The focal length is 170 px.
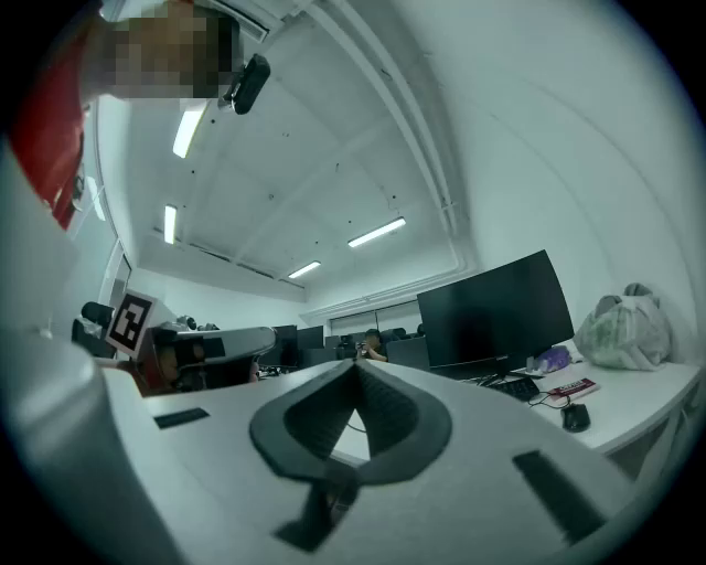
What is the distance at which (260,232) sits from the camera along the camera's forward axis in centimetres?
336.6

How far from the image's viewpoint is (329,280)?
560.3 centimetres

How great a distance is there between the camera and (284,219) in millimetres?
3252

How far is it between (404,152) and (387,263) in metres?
2.678

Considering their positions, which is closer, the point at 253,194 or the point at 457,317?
the point at 457,317

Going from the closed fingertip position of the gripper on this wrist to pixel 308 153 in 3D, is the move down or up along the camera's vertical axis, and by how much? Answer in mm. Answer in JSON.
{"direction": "up", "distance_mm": 1911}

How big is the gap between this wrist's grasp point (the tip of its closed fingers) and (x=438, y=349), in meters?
0.728

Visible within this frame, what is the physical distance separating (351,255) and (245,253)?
9.880 feet

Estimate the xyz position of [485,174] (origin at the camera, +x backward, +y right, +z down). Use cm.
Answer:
(-113.3, 120.0, -95.3)

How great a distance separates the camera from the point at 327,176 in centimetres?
241.9

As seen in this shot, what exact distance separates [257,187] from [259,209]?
1.816ft

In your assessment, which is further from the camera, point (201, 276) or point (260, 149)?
point (201, 276)

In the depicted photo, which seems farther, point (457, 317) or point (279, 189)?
point (279, 189)

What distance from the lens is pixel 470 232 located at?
9.643 ft

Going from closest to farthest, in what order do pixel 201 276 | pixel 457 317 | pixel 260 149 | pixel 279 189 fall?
pixel 457 317 < pixel 260 149 < pixel 279 189 < pixel 201 276

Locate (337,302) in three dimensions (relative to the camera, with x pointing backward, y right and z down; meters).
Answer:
(-4.996, -0.533, 0.725)

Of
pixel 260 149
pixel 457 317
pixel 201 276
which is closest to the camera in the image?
pixel 457 317

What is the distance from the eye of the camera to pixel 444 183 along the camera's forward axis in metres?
1.967

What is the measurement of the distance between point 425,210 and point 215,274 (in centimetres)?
563.1

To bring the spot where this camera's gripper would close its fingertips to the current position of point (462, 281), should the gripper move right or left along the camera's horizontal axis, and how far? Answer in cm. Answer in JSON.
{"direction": "right", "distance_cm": 48.9}

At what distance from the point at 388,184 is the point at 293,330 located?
2.700 meters

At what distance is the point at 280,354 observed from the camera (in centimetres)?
133.1

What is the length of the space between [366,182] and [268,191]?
5.783 feet

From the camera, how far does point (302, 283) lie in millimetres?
6293

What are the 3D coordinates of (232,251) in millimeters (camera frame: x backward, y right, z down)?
(-4072, -3475, -798)

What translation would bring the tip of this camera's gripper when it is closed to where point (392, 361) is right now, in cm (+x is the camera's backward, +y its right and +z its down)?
(-76.1, 21.9, 41.0)

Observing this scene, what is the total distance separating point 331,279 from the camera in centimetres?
552.5
